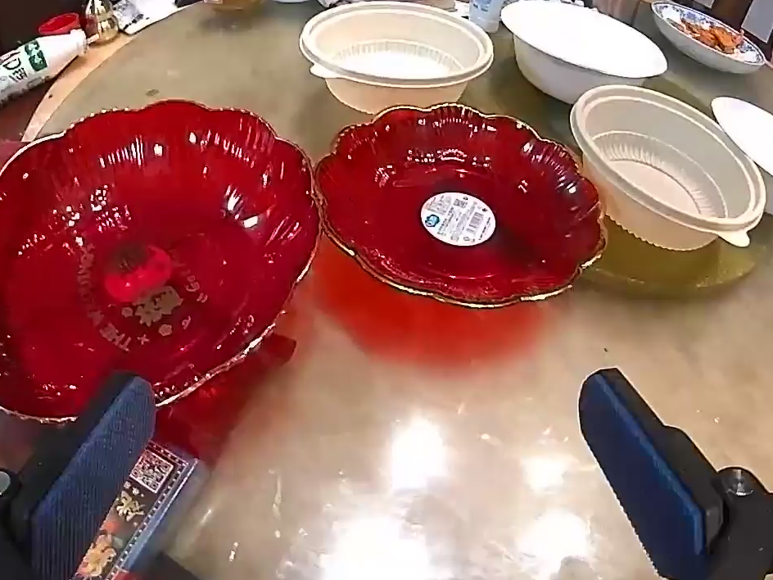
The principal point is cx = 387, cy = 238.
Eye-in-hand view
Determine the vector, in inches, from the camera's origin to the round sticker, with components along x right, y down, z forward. (2.2, -0.5, 11.7)
